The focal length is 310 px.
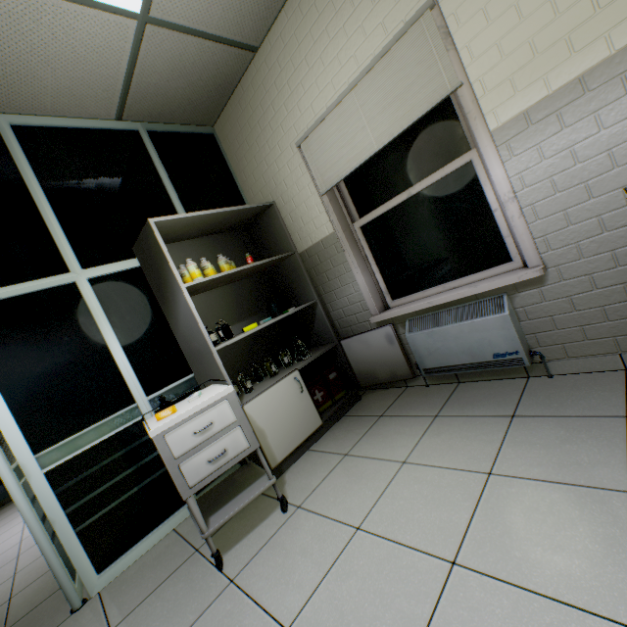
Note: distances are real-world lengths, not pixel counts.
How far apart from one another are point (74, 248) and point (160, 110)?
5.00 feet

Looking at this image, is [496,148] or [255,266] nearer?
[496,148]

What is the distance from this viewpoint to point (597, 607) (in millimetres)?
910

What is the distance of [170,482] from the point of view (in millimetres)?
2438

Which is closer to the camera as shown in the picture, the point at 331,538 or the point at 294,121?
the point at 331,538

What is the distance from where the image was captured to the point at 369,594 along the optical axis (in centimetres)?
124

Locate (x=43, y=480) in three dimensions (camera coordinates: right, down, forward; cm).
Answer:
(-170, 105, 198)

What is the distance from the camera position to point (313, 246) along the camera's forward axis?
10.3 ft

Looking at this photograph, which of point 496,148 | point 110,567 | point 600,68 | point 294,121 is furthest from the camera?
point 294,121

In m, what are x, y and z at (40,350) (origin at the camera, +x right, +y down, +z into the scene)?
(-1.86, 0.25, 2.14)

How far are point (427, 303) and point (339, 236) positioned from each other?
3.26 feet

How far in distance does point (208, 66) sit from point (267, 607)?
146 inches

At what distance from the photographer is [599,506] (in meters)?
1.18

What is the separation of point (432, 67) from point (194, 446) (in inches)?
104

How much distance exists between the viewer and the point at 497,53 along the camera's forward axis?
1740 millimetres

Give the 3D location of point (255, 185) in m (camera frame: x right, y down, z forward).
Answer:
(-0.63, -1.38, 3.38)

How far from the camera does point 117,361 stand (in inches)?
93.7

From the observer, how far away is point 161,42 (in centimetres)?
229

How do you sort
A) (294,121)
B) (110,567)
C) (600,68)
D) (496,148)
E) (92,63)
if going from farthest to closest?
1. (294,121)
2. (92,63)
3. (110,567)
4. (496,148)
5. (600,68)

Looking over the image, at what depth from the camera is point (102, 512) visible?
2131 millimetres

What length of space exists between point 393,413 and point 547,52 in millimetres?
2425

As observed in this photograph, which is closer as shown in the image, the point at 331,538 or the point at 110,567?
the point at 331,538

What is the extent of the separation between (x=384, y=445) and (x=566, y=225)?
1.76 m
